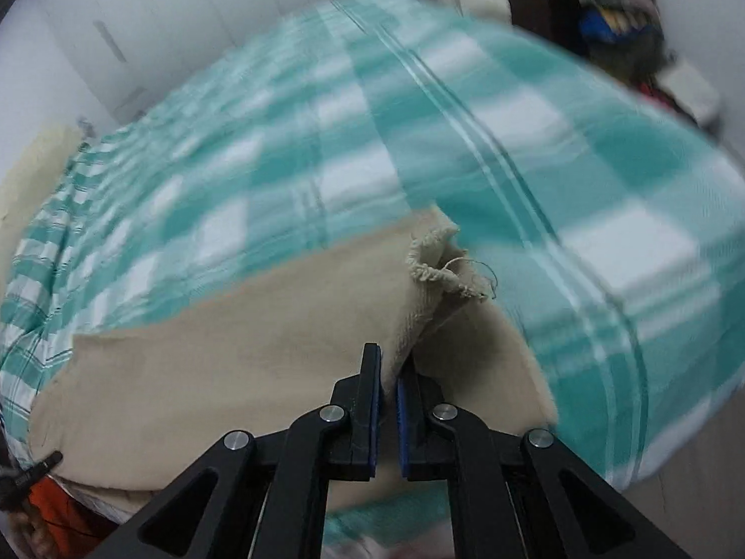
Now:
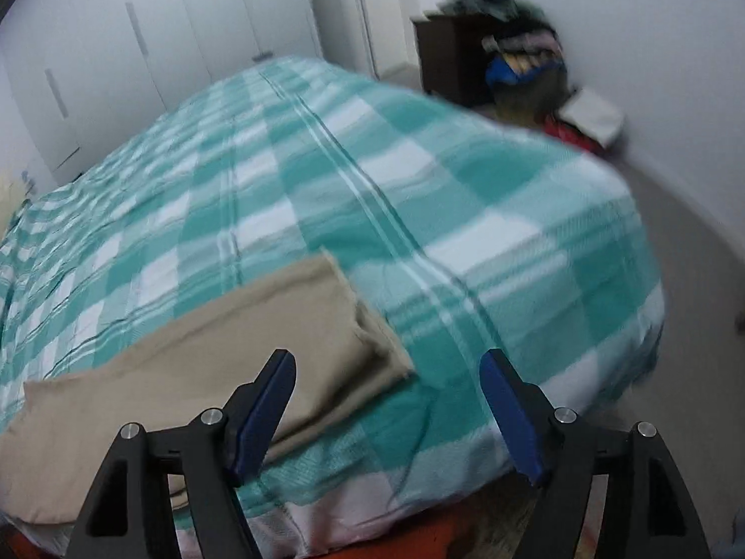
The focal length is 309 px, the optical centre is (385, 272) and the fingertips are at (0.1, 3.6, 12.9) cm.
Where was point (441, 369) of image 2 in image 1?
[582, 418]
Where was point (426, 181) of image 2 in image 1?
[557, 145]
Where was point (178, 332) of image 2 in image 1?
[245, 299]
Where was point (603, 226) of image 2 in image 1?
[744, 250]
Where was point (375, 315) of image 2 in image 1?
[511, 330]
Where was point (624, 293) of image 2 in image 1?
out of view
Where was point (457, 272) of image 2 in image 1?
[611, 287]
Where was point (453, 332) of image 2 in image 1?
[605, 375]
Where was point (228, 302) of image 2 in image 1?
[308, 268]
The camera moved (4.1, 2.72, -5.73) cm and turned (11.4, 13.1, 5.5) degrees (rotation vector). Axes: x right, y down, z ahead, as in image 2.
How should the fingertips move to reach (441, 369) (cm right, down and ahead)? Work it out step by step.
Match in image 1: (582, 418)
Lens distortion: too large to triangulate
Estimated depth ≈ 17.7 cm
Right of the camera ≈ 3.4 cm
Down from the camera ≈ 5.9 cm
Offset = (right, down, depth) - fingertips = (3.4, 5.9, 17.7) - (0.1, 3.6, 12.9) = (3.3, 2.3, 4.8) cm
Between the fingers? no
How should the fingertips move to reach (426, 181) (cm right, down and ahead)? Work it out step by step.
Match in image 1: (557, 145)
Lens distortion: too large to triangulate
Estimated depth ≈ 32.4 cm
Right of the camera ≈ 4.5 cm
Down from the camera ≈ -9.9 cm
Offset = (right, down, depth) - fingertips = (4.5, -9.9, 32.4) - (0.1, 3.6, 12.9) = (4.4, -13.5, 19.5) cm
Between the fingers? no
